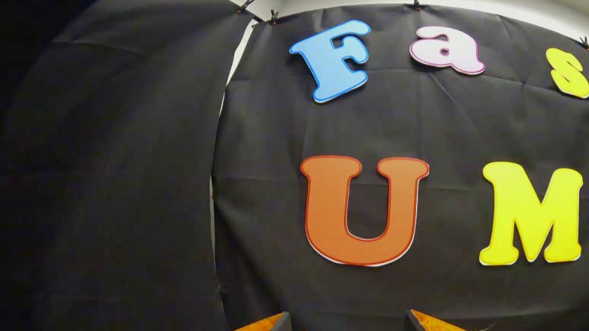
Quick one: depth of the point at <459, 223>? Use a full sentence.
Answer: The point at <459, 223> has a depth from the camera of 45.6cm.
Quick one: depth of the point at <411, 227>? Use a full sentence.
Answer: The point at <411, 227> has a depth from the camera of 50.1cm.
Quick one: depth of the point at <459, 132>? Use a full sentence.
Answer: The point at <459, 132> has a depth from the camera of 51.0cm.
Quick one: depth of the point at <249, 108>? Use a full sentence.
Answer: The point at <249, 108> has a depth from the camera of 71.4cm.
Quick one: depth of the point at <330, 158>? Use a full sentence.
Answer: The point at <330, 158> has a depth from the camera of 62.0cm.
Quick one: depth of the point at <260, 210>? Use a full sentence.
Answer: The point at <260, 210> has a depth from the camera of 62.8cm.
depth from camera for the point at <205, 274>
Use a full sentence.
Answer: From where the picture was taken, the point at <205, 274> is about 57.4cm away.
